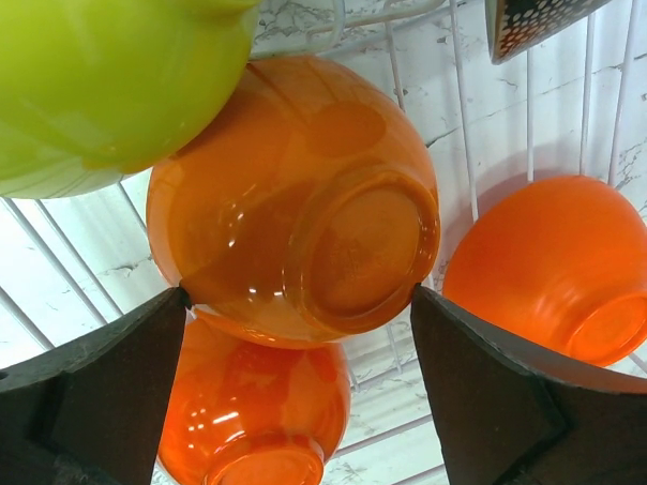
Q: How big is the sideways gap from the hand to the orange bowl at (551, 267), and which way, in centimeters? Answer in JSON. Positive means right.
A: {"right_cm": 11.7}
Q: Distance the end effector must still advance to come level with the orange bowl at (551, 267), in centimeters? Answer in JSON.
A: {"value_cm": 3.4}
